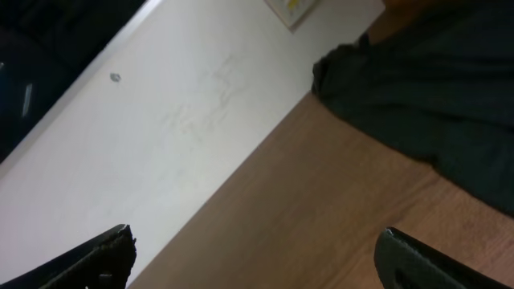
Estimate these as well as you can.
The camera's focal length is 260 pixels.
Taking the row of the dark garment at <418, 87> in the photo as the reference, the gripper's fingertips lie below it.
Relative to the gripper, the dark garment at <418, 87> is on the right.
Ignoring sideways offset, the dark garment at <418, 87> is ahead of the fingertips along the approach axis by 28 cm.
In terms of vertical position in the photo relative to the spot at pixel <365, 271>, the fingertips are further up.
